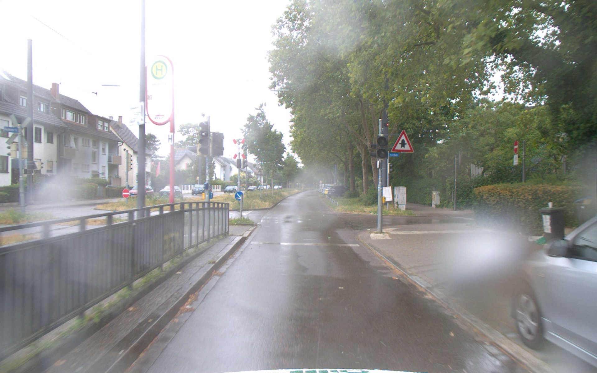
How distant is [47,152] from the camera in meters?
49.0

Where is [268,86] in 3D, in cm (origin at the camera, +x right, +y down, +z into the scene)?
(-263, -704, 3836)

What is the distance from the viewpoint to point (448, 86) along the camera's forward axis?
58.5 feet

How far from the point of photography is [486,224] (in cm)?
1853

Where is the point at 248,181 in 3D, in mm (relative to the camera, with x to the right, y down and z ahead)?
(-3494, -101, 31775)

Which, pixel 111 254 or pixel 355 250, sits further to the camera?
pixel 355 250

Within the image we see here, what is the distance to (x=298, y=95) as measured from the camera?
40.5 m

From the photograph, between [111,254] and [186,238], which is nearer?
[111,254]

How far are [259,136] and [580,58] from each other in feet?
86.8

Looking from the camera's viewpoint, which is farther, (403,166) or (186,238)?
(403,166)

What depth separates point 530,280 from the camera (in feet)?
16.5

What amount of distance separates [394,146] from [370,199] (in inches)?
793

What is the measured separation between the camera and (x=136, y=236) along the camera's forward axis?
20.4ft

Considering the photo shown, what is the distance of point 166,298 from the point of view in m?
6.08

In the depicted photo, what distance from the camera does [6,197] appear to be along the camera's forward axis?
34375mm

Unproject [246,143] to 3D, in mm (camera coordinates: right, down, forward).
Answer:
(-4281, -2870, 37478)

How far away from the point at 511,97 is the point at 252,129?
20076 mm

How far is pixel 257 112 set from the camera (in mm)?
31581

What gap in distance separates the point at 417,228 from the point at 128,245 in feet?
43.2

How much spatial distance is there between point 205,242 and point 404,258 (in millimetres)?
4452

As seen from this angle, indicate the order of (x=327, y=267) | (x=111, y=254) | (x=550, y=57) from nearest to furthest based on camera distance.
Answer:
(x=111, y=254) → (x=327, y=267) → (x=550, y=57)

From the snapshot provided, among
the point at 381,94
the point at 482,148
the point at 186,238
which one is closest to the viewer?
the point at 186,238

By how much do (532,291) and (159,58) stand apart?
694cm
